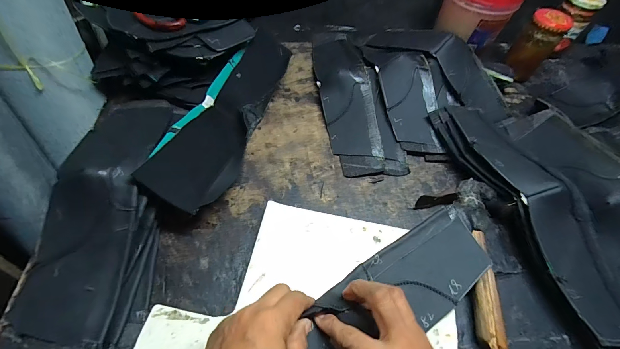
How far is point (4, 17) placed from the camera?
324 mm

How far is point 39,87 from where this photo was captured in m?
0.373

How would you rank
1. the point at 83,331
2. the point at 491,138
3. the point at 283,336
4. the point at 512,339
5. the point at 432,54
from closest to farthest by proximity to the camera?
1. the point at 283,336
2. the point at 83,331
3. the point at 512,339
4. the point at 491,138
5. the point at 432,54

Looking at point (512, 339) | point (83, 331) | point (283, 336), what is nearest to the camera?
point (283, 336)

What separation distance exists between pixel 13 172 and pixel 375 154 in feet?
1.691

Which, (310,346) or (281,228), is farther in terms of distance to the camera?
(281,228)

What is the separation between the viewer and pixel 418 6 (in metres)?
0.583

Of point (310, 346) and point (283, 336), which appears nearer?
point (283, 336)

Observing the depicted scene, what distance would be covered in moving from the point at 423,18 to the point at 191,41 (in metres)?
0.466

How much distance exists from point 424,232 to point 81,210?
367mm

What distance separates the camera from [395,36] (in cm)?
56.4

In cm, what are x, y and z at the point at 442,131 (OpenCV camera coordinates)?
(19.7, -6.4, 42.2)

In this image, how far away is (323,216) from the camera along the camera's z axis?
0.344m

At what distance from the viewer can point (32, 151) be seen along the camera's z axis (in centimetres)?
41.8

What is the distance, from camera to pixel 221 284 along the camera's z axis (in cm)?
31.6

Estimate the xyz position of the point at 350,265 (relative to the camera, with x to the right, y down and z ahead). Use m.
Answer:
(0.045, 0.101, 0.313)

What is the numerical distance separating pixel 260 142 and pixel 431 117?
26.3 centimetres

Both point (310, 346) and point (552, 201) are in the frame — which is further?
point (552, 201)

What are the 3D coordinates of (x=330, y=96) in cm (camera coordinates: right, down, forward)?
(3.3, -12.7, 46.1)

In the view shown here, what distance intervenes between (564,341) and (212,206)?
1.390 ft

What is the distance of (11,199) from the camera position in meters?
0.412

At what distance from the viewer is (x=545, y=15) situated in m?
0.469

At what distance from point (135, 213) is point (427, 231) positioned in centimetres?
31.7
